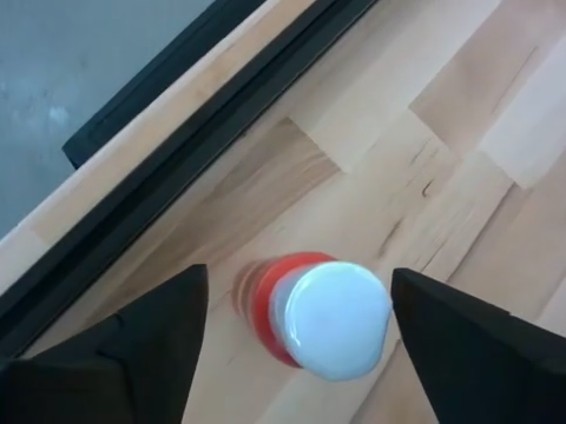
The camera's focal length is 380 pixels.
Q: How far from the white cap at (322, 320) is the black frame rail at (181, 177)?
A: 10.6 centimetres
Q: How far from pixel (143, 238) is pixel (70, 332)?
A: 5.1 centimetres
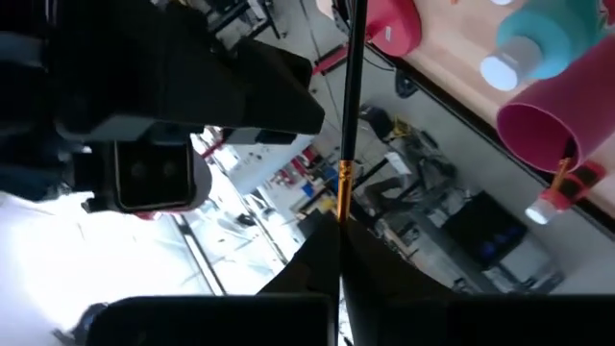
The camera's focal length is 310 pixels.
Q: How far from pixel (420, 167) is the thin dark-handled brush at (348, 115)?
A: 324.0 centimetres
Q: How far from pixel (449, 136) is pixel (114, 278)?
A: 335.2 centimetres
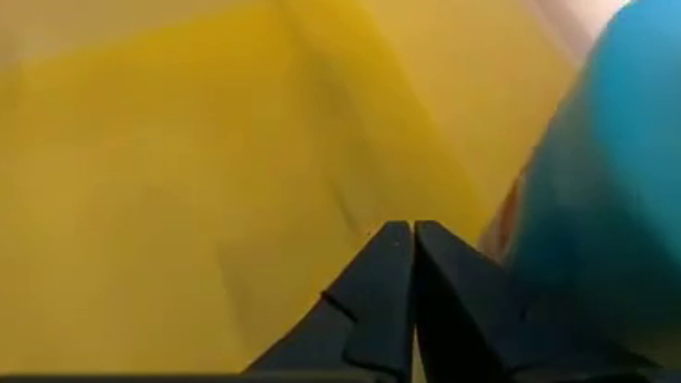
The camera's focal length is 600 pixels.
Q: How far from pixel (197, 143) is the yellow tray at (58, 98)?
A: 5.6 centimetres
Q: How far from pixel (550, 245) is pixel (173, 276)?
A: 13.9 centimetres
